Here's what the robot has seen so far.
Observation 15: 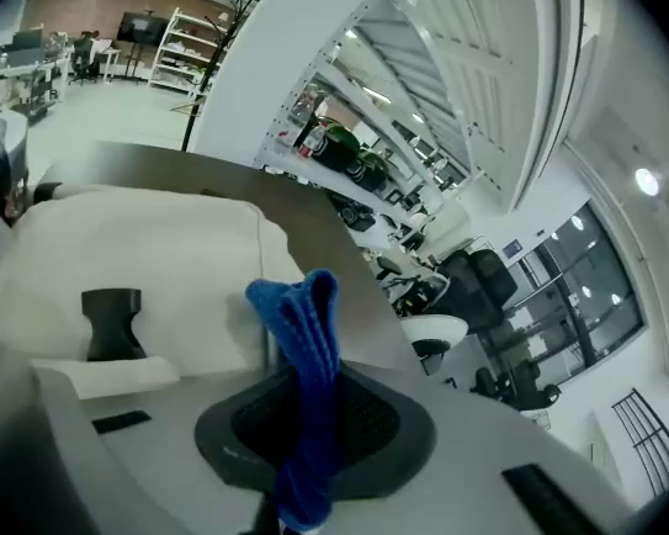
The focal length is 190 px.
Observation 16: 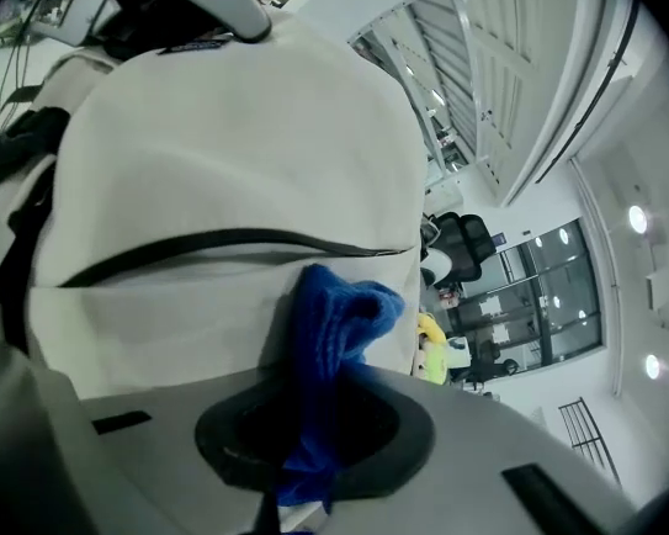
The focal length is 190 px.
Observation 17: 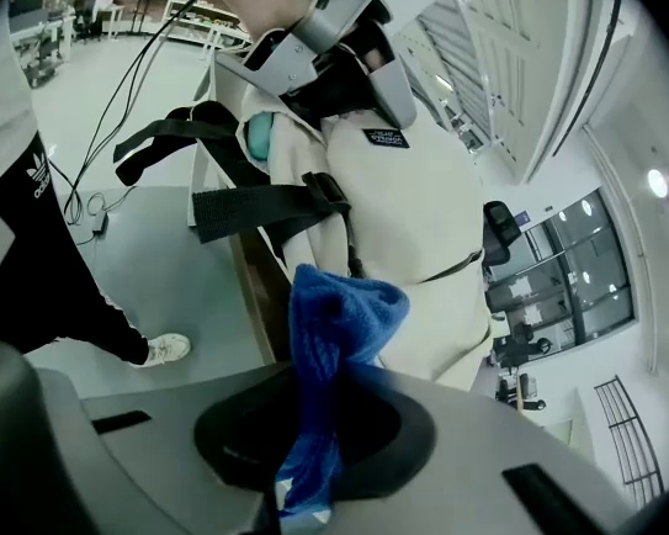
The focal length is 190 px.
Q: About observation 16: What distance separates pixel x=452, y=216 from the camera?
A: 121.0 centimeters
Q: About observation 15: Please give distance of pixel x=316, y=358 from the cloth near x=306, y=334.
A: 1.3 centimeters
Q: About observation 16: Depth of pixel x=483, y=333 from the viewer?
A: 425.2 centimeters
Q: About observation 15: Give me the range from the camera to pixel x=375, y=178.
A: 129.8 centimeters
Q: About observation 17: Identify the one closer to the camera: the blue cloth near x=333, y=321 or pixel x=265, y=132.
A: The blue cloth near x=333, y=321
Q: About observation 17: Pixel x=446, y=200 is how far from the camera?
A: 18.0 centimeters
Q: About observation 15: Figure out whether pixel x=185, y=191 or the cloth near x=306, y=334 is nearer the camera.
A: The cloth near x=306, y=334
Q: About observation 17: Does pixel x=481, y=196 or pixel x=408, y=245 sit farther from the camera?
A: Pixel x=481, y=196
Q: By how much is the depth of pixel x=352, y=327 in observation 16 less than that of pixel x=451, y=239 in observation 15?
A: 440.2 centimeters
